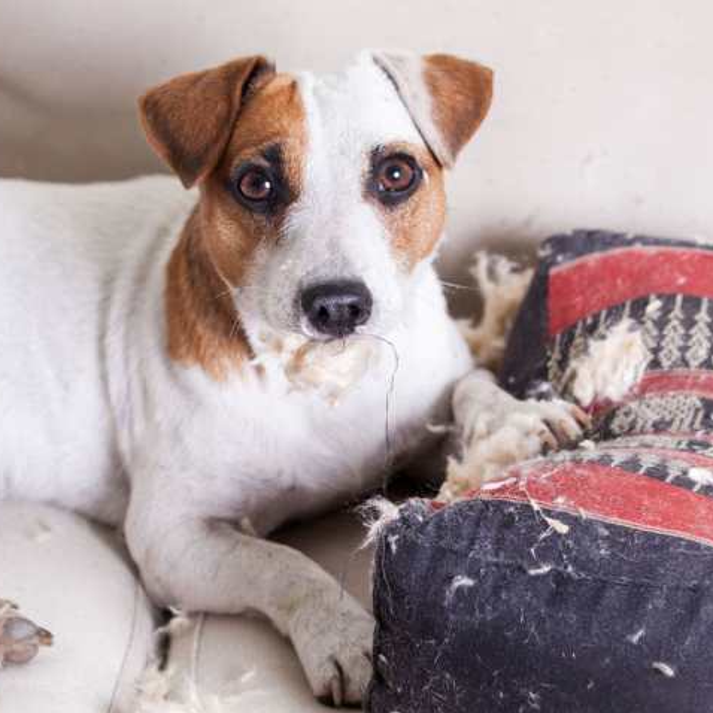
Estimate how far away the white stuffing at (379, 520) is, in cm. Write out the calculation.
Edge pixels: (396, 502), (359, 548)
Physical span ≈ 2.3 cm
Span in the image = √((396 - 359)² + (548 - 502)²) = 59 px
Focal length ≈ 2360 px
Depth = focal length · physical span / span in the image = 2360 · 2.3 / 59 = 92.0 cm
